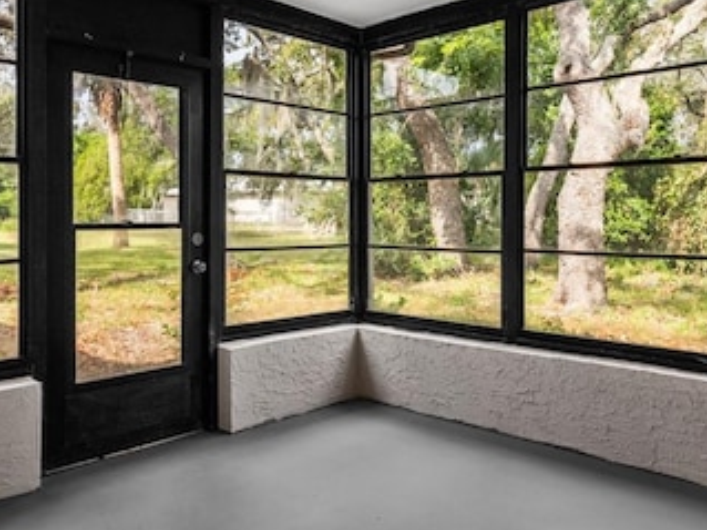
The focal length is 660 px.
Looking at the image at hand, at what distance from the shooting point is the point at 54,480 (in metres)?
3.60

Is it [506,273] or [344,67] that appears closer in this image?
[506,273]

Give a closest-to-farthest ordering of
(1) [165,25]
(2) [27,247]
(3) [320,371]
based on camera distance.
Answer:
(2) [27,247], (1) [165,25], (3) [320,371]

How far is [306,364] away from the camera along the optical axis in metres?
4.93

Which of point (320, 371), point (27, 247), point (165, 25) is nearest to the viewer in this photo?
point (27, 247)

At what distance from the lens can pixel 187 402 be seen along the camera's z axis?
4.39 m

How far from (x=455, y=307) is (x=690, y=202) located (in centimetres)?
175

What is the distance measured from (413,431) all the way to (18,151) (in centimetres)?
295

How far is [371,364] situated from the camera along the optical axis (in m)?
5.24

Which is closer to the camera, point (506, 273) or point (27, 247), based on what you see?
point (27, 247)

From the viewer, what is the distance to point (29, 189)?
11.6 ft

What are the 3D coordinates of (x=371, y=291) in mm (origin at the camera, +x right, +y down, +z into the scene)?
(147, 219, 5516)

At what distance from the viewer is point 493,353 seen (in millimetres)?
4465

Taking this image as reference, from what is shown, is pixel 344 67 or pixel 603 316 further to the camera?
pixel 344 67

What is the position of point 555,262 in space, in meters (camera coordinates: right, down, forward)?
(1.38, -0.02, 4.54)

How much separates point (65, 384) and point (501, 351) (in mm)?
2719

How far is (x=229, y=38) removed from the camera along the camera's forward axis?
4583mm

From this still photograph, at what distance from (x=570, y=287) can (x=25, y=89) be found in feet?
11.7

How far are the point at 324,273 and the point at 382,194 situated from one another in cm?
82

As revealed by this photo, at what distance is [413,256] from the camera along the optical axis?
5.30 meters

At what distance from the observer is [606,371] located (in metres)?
3.91

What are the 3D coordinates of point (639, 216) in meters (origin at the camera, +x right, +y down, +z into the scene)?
(1.86, -0.32, 4.31)

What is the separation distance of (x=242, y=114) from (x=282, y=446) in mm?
2312
